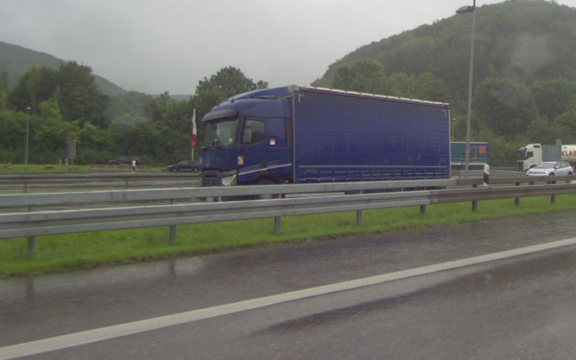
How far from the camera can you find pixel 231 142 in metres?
16.6

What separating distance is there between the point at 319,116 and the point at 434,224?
25.6 feet

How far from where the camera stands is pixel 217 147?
55.0ft

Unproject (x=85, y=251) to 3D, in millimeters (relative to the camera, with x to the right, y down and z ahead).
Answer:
(-2813, 959, 7855)

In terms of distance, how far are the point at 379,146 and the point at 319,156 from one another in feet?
9.47

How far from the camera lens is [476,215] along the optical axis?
12210 mm

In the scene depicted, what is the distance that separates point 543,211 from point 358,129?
7.42m

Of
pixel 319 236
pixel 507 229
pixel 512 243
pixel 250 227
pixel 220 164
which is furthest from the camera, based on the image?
pixel 220 164

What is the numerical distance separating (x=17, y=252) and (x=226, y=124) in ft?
38.1

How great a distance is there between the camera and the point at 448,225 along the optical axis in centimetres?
1146

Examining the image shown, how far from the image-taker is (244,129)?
16650 mm

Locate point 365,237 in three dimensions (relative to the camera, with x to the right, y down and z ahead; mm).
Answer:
(1503, 1068, 10146)

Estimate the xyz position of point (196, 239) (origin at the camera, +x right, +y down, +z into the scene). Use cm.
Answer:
(-147, 93, 896)

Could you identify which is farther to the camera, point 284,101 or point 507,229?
point 284,101

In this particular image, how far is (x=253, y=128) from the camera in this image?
662 inches

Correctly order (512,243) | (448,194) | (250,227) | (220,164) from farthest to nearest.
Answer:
(220,164), (448,194), (250,227), (512,243)

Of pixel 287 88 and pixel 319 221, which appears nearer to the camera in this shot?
pixel 319 221

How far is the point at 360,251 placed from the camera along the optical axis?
1919 cm

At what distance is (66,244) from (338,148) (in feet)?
35.1

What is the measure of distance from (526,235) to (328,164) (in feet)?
30.8

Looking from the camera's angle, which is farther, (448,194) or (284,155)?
(284,155)

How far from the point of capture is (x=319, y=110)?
18.1 m

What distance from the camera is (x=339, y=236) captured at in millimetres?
9738
